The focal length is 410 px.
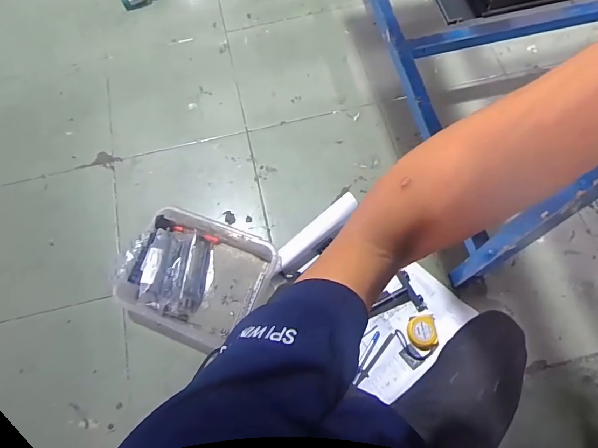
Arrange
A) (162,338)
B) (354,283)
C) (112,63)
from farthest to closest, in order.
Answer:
(112,63) > (162,338) > (354,283)

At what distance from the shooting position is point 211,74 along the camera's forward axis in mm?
1243

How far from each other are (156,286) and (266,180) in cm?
39.7

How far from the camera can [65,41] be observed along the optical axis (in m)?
1.248

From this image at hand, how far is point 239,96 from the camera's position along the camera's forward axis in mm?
1212

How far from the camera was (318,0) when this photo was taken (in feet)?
4.395

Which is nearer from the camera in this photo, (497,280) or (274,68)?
(497,280)

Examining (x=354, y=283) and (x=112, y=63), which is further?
(x=112, y=63)

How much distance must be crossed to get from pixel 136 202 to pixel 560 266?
1.058 m

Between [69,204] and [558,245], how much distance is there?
1494 mm

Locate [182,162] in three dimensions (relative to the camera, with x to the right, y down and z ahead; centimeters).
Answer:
(-32.0, -16.8, 112.4)

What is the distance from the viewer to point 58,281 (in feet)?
4.460

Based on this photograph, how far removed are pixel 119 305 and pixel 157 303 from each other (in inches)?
3.14

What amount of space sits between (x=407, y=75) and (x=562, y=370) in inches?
29.74

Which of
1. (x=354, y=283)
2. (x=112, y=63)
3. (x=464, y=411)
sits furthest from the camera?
(x=112, y=63)

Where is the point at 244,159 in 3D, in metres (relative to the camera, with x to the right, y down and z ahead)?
(-0.150, -0.178, 1.132)

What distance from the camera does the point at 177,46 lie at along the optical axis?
1285mm

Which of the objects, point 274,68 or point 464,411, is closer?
point 464,411

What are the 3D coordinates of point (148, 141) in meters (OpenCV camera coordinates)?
(-0.417, -0.228, 1.135)

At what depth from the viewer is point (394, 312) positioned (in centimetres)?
95.1

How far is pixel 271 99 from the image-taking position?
1218 millimetres

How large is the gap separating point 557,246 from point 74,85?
140.0cm

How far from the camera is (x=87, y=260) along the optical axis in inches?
58.66
